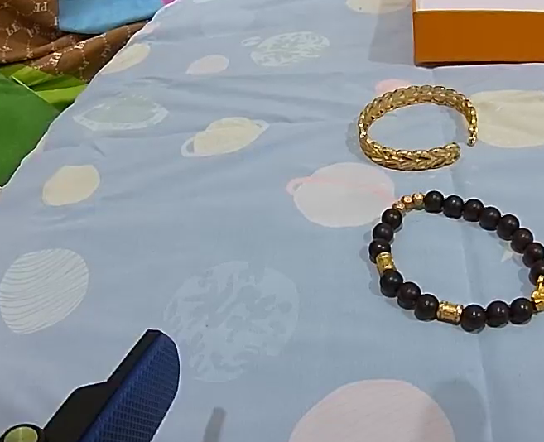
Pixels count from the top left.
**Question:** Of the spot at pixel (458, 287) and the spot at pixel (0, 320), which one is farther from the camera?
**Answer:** the spot at pixel (0, 320)

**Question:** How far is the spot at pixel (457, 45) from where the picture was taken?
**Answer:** 257 millimeters

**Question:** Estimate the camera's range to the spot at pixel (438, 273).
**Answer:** 171 millimeters

